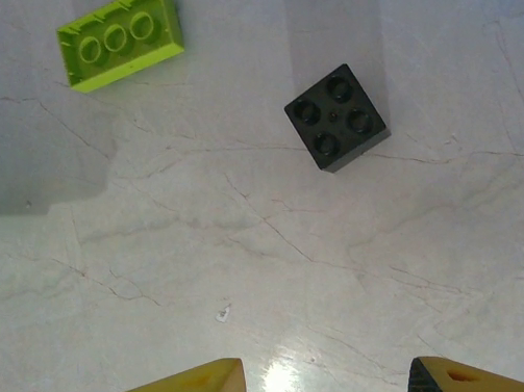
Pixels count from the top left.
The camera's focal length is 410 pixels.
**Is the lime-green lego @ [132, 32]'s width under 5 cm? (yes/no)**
Yes.

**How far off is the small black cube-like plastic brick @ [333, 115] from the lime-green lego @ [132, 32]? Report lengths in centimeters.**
approx 11.2 cm

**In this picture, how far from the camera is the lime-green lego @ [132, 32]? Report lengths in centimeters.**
Around 19.5 cm.

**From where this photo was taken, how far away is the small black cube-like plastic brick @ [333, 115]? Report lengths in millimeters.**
Estimated at 163 mm.

